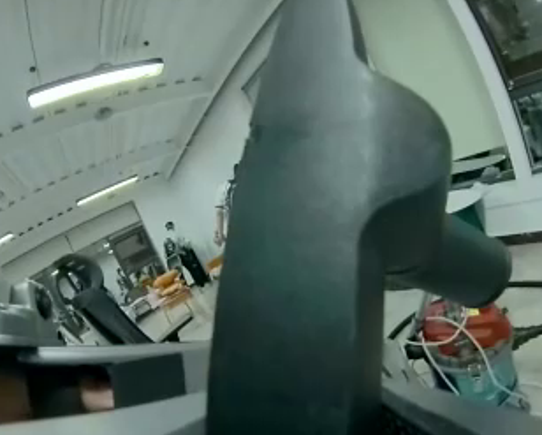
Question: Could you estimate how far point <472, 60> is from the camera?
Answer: ~137.4 cm

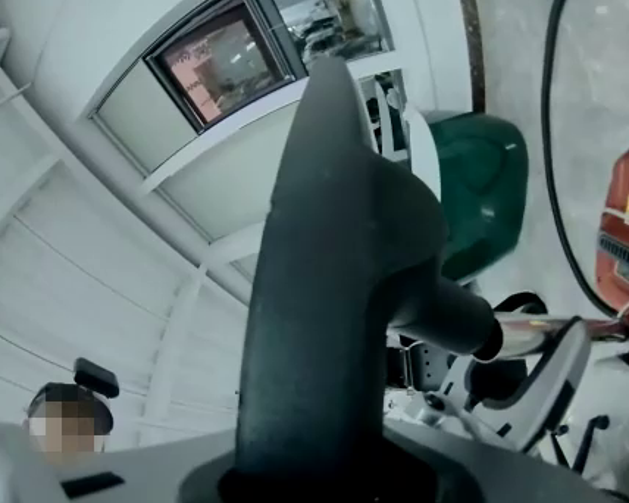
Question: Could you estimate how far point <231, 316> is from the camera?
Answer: ~266.7 cm

